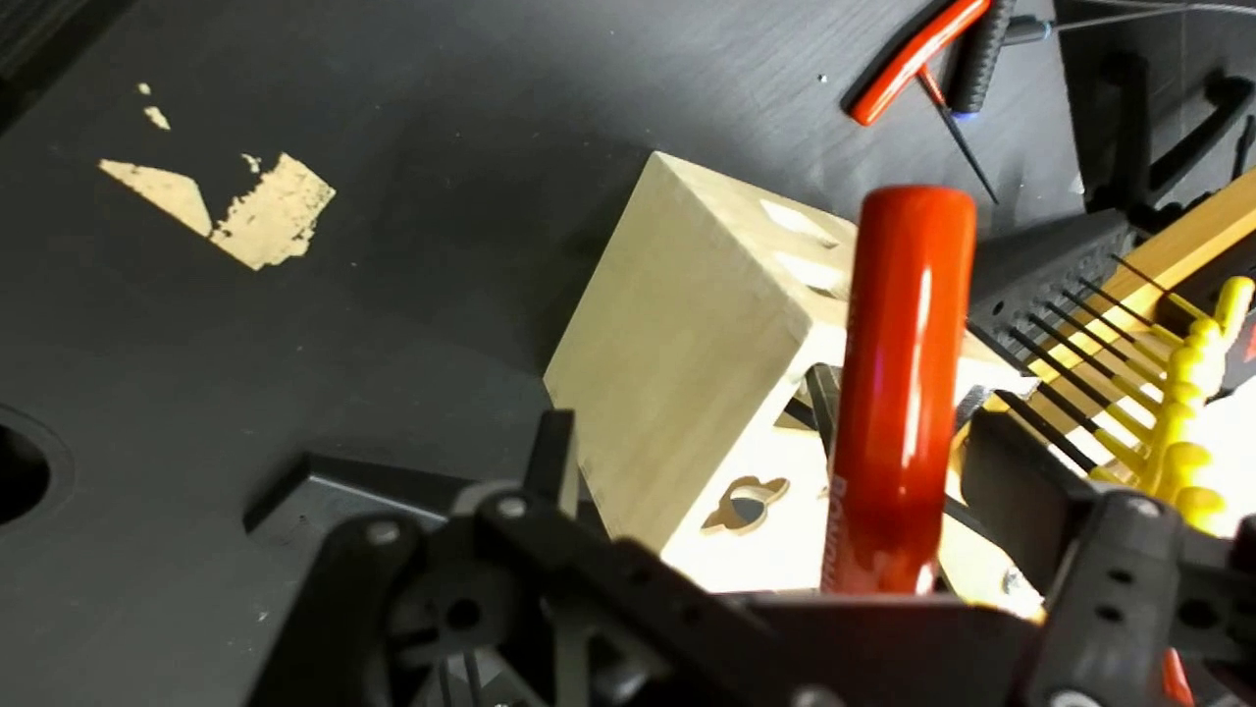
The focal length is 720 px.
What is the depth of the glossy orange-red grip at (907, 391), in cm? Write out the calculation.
Physical size ~ 1.8 cm
Opposite edges: (841, 384), (953, 397)
Size in the image = sqrt((953 - 841)**2 + (397 - 384)**2) = 113 px
Distance = focal length * physical size / size in the image = 720 * 1.8 / 113 = 11.5 cm
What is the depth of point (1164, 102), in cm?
156.6
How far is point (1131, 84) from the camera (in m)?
1.45
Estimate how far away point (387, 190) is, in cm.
30.0
